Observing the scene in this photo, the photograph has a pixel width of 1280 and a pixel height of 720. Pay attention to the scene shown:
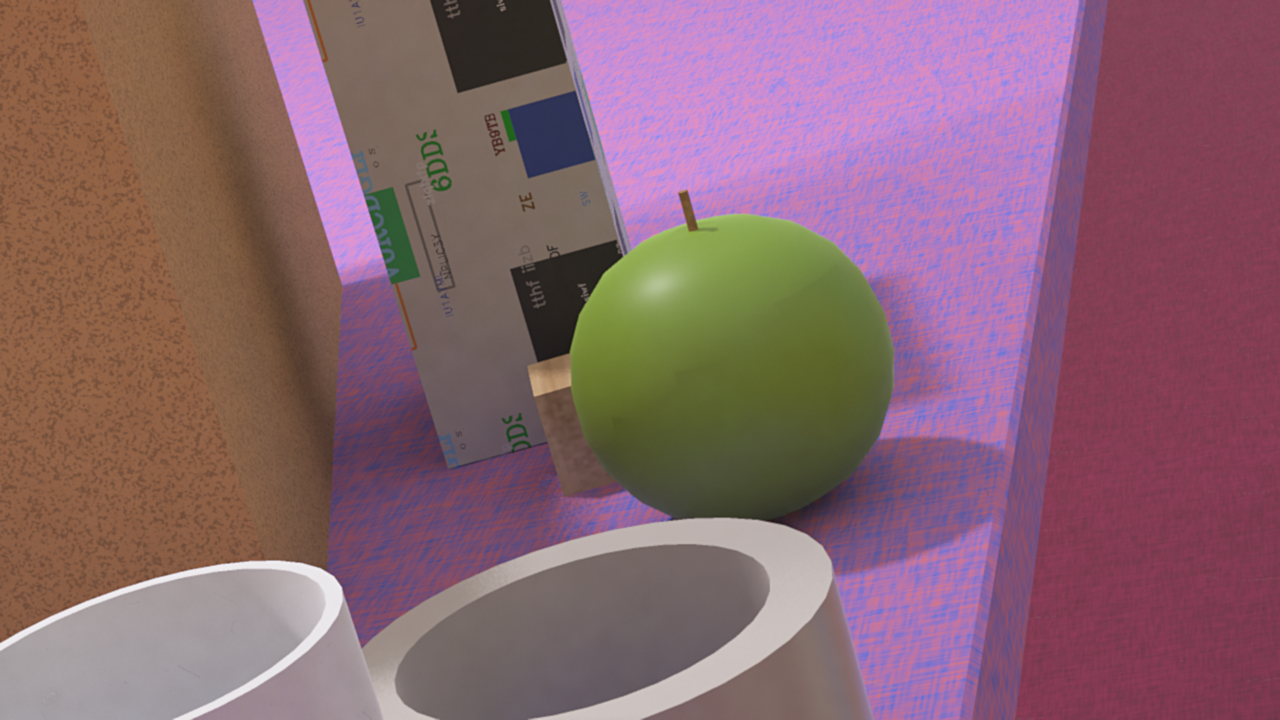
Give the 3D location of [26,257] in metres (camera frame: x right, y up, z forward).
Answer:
(-0.137, 0.023, 0.660)

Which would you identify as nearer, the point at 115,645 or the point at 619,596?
the point at 115,645

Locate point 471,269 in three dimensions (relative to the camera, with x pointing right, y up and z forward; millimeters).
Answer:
(-47, 25, 828)

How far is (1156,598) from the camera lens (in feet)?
8.78

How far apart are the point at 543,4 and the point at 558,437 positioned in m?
0.12

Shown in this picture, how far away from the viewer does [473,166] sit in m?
0.82

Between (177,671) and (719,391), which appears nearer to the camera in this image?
(177,671)

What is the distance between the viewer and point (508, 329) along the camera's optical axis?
0.83m

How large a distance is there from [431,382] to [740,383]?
160 millimetres

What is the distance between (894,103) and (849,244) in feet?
0.57

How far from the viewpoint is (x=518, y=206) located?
82.4 cm

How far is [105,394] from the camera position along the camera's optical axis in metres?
0.67

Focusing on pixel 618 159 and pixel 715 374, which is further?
pixel 618 159

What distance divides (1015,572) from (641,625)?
0.417 ft

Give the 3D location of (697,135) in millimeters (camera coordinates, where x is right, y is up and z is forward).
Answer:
(22, 87, 1151)

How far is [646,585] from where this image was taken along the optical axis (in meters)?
0.61

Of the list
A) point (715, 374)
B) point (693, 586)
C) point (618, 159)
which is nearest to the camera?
point (693, 586)

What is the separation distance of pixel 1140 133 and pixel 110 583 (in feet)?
11.72

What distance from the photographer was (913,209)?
971 millimetres

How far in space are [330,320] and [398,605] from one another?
259 millimetres

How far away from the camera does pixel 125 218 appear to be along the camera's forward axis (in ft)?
2.16

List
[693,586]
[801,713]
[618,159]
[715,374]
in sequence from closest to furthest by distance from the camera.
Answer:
[801,713], [693,586], [715,374], [618,159]

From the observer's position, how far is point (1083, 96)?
110.9 centimetres
